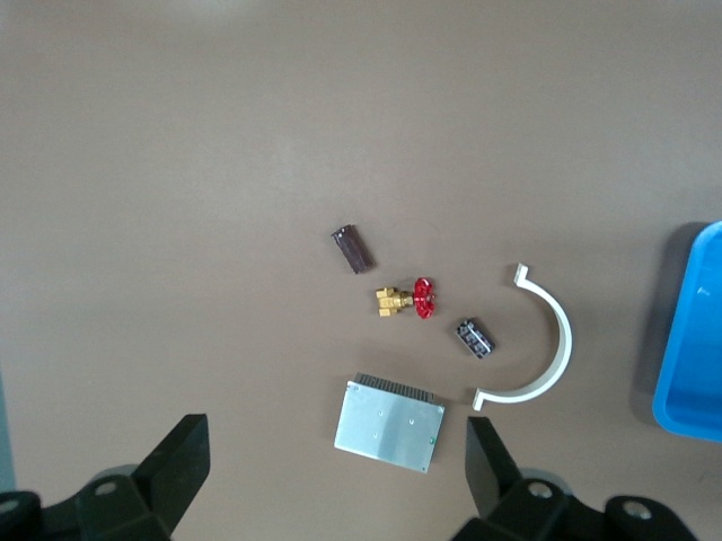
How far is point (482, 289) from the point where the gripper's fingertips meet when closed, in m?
0.438

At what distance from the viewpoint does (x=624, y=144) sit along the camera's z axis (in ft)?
1.705

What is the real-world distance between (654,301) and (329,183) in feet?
1.434

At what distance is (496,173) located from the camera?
0.545 m

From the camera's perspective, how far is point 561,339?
1.809 ft

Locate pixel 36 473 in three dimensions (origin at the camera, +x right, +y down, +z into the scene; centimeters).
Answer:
(-53.7, 32.6, 71.1)

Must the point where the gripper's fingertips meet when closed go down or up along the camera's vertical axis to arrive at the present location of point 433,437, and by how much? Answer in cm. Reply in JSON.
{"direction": "down", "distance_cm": 15.0}

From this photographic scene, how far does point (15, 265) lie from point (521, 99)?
0.765 m

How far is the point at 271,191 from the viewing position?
1.936ft

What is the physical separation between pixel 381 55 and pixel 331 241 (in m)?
0.244

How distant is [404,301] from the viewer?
560 millimetres

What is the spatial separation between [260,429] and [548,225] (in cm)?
49.2

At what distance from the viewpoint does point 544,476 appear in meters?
0.591

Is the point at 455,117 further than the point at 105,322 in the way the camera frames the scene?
No

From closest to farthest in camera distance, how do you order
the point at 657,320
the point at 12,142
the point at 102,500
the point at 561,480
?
1. the point at 102,500
2. the point at 657,320
3. the point at 561,480
4. the point at 12,142

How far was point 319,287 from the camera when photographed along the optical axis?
0.600m

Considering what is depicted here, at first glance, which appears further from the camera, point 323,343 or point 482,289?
point 323,343

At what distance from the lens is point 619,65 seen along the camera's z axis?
1.668ft

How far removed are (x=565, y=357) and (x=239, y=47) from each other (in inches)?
22.71

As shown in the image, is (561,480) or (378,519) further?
(378,519)

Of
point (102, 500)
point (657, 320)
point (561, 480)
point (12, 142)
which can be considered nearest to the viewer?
point (102, 500)

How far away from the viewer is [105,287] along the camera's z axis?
0.647 meters

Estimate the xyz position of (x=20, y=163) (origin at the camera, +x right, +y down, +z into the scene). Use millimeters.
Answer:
(-506, -164, 638)

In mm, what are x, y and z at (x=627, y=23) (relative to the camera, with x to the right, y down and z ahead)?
(304, -292, 501)

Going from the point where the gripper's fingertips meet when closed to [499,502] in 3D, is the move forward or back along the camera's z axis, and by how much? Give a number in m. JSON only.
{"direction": "back", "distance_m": 0.056}

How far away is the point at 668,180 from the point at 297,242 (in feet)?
1.531

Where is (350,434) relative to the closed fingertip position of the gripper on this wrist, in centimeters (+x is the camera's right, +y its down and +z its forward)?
(-0.9, 15.1, 41.9)
